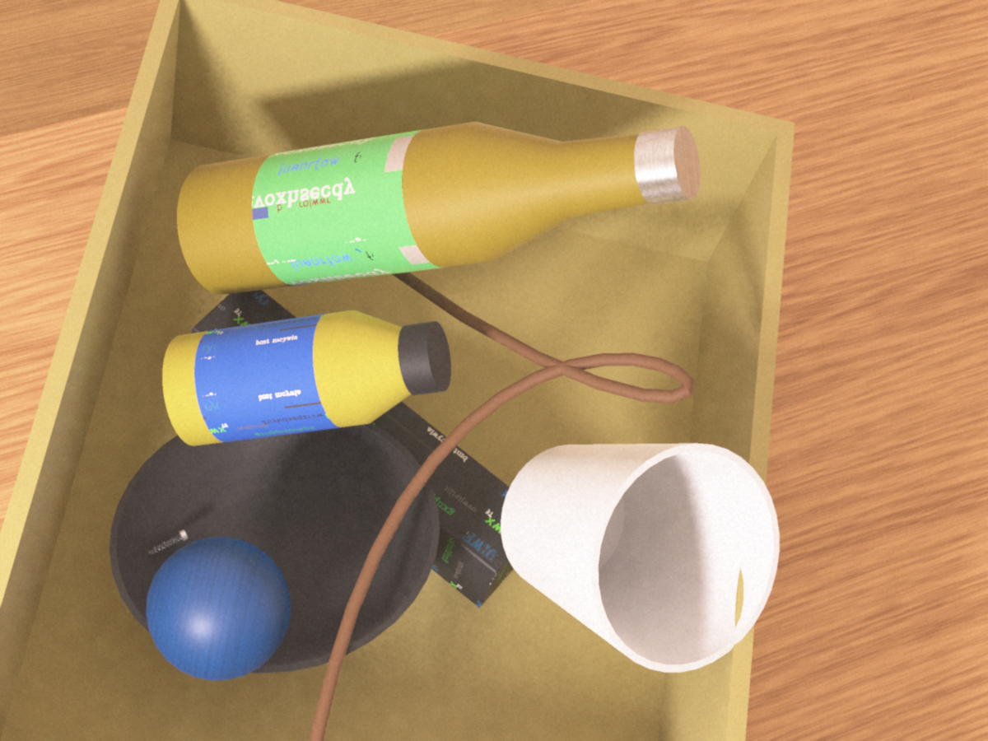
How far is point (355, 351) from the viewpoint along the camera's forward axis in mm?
801

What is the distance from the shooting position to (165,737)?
837 mm

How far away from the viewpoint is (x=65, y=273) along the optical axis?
0.94 meters

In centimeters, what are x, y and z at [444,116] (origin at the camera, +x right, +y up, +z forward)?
(-2.4, 12.3, 93.6)

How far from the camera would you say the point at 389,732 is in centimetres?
85.7

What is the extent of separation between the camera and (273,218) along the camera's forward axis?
839 mm

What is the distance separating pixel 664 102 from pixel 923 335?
0.698 ft

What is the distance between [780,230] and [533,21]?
25.2cm

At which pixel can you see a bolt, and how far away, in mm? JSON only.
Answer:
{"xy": [169, 542], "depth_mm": 838}

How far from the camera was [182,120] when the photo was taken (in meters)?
0.97

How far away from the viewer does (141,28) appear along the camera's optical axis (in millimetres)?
2107

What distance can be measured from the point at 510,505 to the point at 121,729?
0.640 ft

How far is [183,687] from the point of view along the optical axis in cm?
84.9

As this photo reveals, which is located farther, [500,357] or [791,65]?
[791,65]

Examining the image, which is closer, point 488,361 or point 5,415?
point 5,415

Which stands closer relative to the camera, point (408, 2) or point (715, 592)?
point (715, 592)

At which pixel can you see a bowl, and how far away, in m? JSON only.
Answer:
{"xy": [293, 520], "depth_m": 0.865}

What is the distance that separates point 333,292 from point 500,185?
0.18 metres

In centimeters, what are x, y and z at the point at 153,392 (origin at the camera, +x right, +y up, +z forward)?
(-16.1, -1.0, 91.5)
